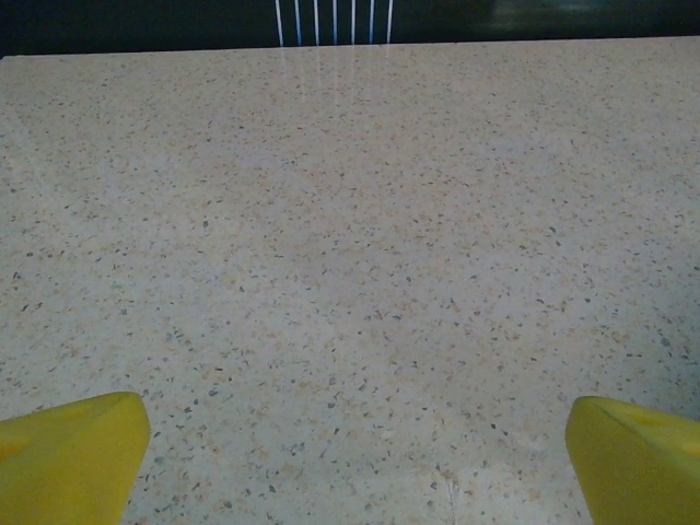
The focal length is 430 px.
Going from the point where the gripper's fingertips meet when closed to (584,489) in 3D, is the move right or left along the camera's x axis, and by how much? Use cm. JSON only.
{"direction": "right", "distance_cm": 4.7}

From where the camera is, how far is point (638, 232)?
25.7cm

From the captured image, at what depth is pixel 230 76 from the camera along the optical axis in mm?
388

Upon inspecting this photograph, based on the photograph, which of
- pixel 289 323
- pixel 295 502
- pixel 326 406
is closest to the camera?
pixel 295 502

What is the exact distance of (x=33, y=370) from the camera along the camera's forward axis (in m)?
0.198

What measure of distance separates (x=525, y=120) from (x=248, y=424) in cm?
30.3

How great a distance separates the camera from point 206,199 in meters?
0.276

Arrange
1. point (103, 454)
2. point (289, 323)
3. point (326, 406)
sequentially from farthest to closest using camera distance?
point (289, 323), point (326, 406), point (103, 454)

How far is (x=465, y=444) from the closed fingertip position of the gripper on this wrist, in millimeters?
104

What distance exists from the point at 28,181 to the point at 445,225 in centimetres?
28.2

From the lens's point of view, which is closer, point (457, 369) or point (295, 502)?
point (295, 502)

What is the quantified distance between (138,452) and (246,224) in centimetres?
18.2

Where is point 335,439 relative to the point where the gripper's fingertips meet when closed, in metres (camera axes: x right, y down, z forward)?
(-0.007, 0.040, 0.085)

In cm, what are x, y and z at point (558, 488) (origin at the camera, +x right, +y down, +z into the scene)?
(8.2, 8.9, 16.5)

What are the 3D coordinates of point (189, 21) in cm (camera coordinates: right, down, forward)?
(-16.0, -24.0, 42.0)

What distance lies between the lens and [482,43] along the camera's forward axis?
0.435 m

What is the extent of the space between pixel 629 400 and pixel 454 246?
4.46 inches

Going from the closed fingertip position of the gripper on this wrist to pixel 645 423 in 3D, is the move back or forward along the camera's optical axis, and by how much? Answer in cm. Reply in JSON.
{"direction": "back", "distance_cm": 1.8}

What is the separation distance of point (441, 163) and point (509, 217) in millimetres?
65

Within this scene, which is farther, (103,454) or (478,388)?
(478,388)

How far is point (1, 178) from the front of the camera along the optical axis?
0.953 ft

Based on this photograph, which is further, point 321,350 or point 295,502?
point 321,350

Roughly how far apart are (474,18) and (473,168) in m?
0.238

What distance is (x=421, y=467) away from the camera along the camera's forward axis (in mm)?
171

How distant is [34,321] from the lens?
215 millimetres

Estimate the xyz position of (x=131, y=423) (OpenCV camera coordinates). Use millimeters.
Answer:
(-45, 34, 88)

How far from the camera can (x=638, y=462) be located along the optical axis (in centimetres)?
7.2
